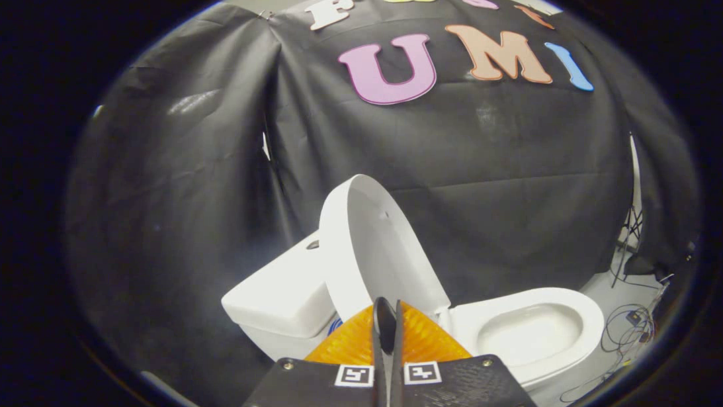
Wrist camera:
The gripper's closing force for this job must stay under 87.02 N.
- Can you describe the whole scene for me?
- A gripper with orange and black fingers points toward a white toilet with its lid raised. Dark sheeting hangs behind it with large colorful letters attached near the top. Some loose cables lie on the pale floor to the right.
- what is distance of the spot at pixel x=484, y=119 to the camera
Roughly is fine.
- around 583 mm
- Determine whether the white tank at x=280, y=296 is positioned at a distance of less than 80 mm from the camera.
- no
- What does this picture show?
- It shows a wide-angle view from a gripper facing a white toilet in front of a dark backdrop with colorful letters.
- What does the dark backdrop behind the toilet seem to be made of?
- Black fabric or plastic sheeting
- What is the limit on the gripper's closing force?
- The closing force must stay under 87.02 N.
